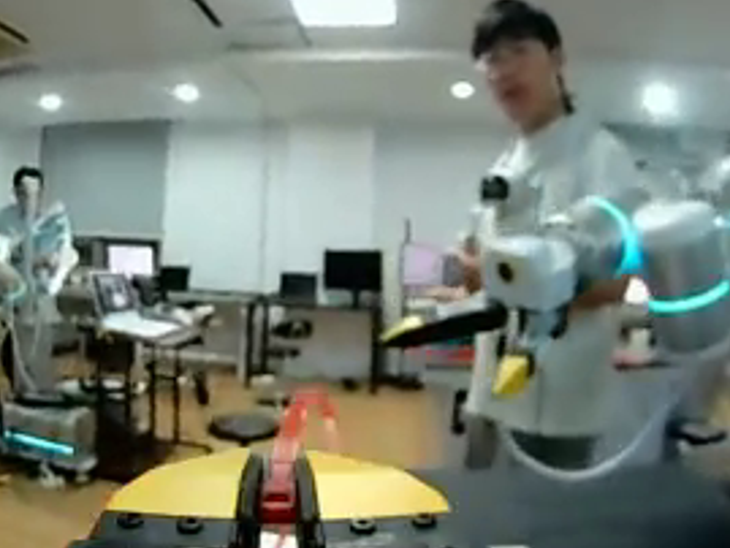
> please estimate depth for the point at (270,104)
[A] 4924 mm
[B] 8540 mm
A
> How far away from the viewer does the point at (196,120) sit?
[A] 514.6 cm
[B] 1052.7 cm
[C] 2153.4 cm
A
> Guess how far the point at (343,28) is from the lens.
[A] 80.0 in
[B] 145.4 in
B
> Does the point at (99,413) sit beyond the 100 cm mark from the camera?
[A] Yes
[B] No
A
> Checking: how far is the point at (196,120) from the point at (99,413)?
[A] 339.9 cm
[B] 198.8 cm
A
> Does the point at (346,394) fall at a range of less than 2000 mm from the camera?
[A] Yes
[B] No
B
